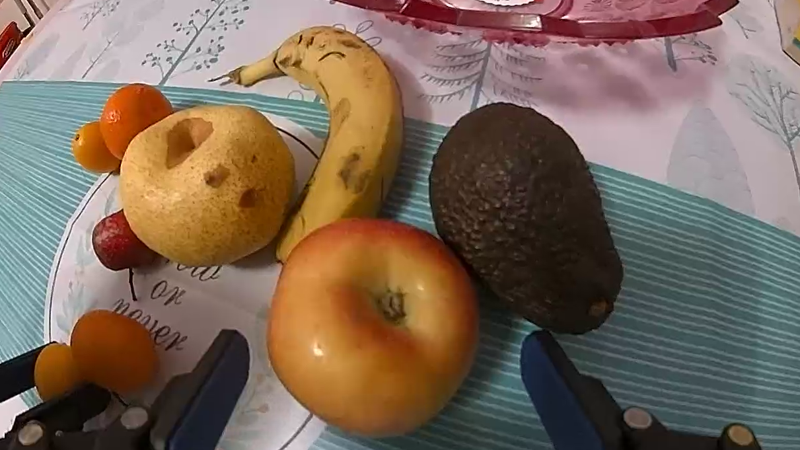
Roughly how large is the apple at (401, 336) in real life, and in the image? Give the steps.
Real span: about 5.8 cm
Opposite edges: (274, 293), (472, 360)
Apparent span = sqrt((472 - 274)^2 + (360 - 293)^2) = 209 px
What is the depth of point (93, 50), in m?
0.291
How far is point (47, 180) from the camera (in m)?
0.225
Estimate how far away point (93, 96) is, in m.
0.253
